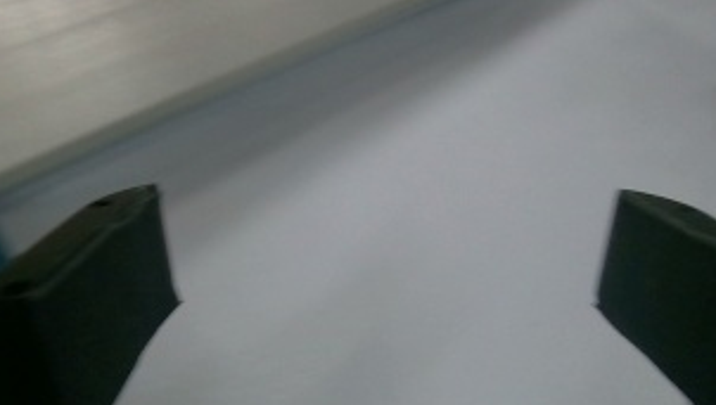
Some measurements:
How far off is the spot at pixel column 667, row 219 from whoever took this picture? Reply in plain English.
As far as I can tell, the spot at pixel column 667, row 219 is 8.2 cm from the camera.
How far off is the spot at pixel column 646, row 339 from whoever took this picture? Reply in plain English.
As far as I can tell, the spot at pixel column 646, row 339 is 8.6 cm from the camera.
How far off is the spot at pixel column 74, row 53 from whoever took this picture? Reply in plain English.
As far as I can tell, the spot at pixel column 74, row 53 is 23.1 cm from the camera.
